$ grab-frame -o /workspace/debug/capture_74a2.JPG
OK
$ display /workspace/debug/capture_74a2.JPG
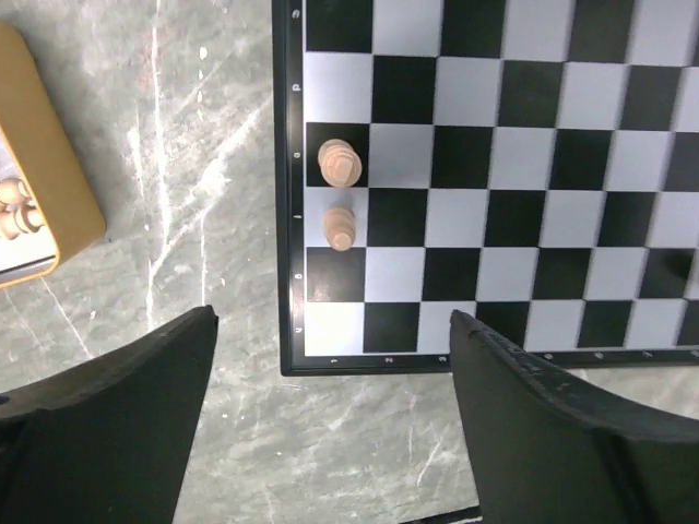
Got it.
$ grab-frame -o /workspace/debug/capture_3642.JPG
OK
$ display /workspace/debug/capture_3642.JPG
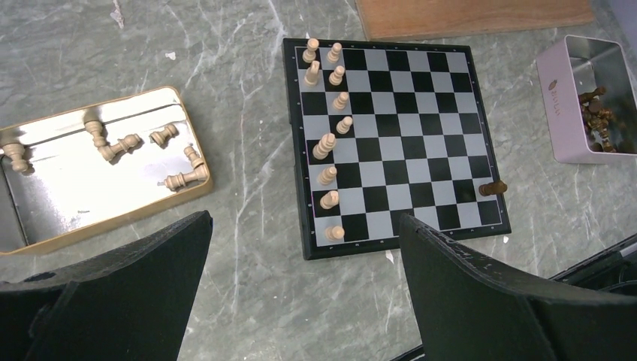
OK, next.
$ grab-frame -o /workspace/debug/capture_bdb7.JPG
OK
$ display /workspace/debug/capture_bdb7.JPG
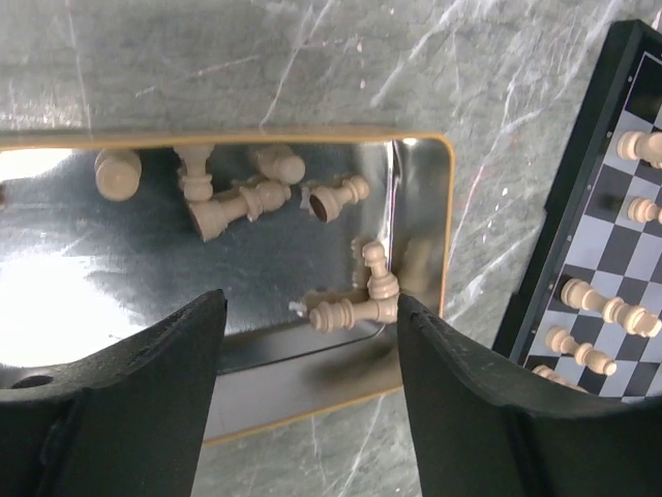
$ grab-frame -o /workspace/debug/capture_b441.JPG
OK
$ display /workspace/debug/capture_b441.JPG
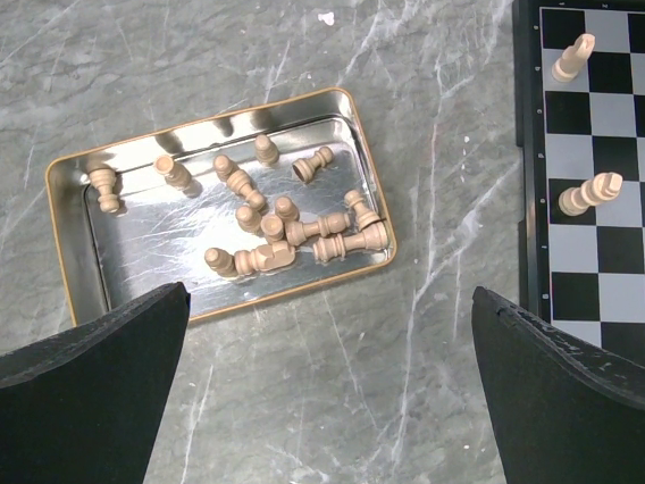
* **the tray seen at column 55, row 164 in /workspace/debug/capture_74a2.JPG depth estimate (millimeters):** 219
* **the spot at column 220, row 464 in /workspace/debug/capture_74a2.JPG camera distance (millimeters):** 305
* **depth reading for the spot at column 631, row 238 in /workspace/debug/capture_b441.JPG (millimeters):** 314
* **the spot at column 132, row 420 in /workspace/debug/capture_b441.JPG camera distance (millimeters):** 115
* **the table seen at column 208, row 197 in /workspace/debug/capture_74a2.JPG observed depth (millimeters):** 253
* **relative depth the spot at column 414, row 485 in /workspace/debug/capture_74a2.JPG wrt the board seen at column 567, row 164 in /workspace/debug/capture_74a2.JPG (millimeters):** 77
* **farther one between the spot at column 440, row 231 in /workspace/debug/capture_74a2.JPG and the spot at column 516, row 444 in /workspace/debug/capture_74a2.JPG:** spot at column 440, row 231 in /workspace/debug/capture_74a2.JPG
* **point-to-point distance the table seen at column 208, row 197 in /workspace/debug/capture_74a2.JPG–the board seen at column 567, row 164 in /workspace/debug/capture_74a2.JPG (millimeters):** 190
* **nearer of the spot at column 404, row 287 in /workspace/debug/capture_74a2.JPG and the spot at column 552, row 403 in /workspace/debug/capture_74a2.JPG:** spot at column 552, row 403 in /workspace/debug/capture_74a2.JPG
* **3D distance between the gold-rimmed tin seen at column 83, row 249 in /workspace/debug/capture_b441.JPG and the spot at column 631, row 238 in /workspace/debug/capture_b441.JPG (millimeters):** 362
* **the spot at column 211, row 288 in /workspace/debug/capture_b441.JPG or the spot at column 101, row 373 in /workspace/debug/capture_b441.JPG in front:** spot at column 101, row 373 in /workspace/debug/capture_b441.JPG
